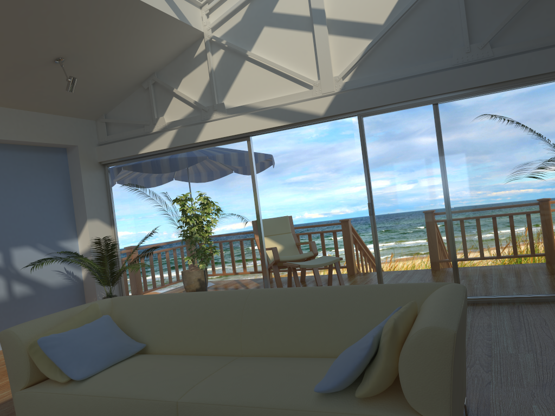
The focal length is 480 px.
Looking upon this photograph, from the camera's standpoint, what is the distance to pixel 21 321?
17.3ft

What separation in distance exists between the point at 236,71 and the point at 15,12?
2263 millimetres

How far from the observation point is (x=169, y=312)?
301 centimetres

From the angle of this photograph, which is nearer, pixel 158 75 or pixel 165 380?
pixel 165 380

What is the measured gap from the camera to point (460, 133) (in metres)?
4.53

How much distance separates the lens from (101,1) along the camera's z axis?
14.3 ft

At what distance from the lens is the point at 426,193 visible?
468cm

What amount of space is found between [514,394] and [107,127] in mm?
5530

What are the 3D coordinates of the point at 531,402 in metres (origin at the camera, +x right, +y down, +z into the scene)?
(1.28, 0.98, 2.43)

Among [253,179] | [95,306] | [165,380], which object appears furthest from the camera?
[253,179]

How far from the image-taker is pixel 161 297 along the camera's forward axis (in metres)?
3.16

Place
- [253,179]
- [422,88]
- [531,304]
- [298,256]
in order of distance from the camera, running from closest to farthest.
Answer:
1. [531,304]
2. [422,88]
3. [253,179]
4. [298,256]

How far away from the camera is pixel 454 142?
4.55 m

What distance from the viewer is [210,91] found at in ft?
18.5

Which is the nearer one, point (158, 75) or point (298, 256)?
point (158, 75)

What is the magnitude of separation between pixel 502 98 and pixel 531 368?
2.53 metres

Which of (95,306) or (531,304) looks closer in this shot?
(95,306)

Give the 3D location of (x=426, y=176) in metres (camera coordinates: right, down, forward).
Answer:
(1.45, -0.30, 4.67)

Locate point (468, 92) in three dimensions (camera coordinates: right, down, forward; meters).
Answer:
(1.76, -1.07, 4.45)

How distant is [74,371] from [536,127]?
162 inches

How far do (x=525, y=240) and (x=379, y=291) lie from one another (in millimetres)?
2497

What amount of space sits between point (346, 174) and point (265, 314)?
9178 mm

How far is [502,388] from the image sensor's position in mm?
2636
